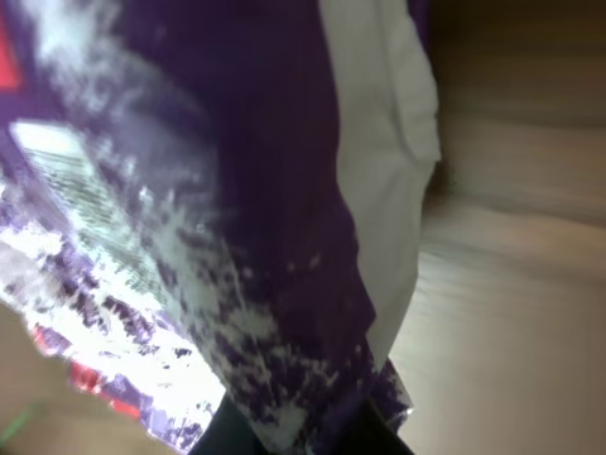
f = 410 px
**I need to know: is the spot at (559, 183) nearer the camera than the spot at (576, 340) is? (yes/no)**
yes

**Estimate depth: the spot at (456, 124). Measure in mm. Roughly is fine.**
Approximately 111 millimetres.

**what is distance of the spot at (509, 183) to the camera
Measure in mm. Roughly is fine.**
Depth: 115 millimetres.

**How far is the spot at (509, 183) away from the spot at (559, 183)? Measure in mm. Roughly is fine.**
Roughly 12 millimetres in a straight line.

**How far away does the spot at (577, 315) sit from the point where this was shot? Measure in mm. Roughly is fine.**
About 130 millimetres.

**Which is farther out, the spot at (477, 216) or the spot at (568, 408)?**
The spot at (568, 408) is deeper.

**how far apart the spot at (568, 408) and the spot at (477, 216)
Measure in mm. Roughly is fine.**
Looks like 87 millimetres.

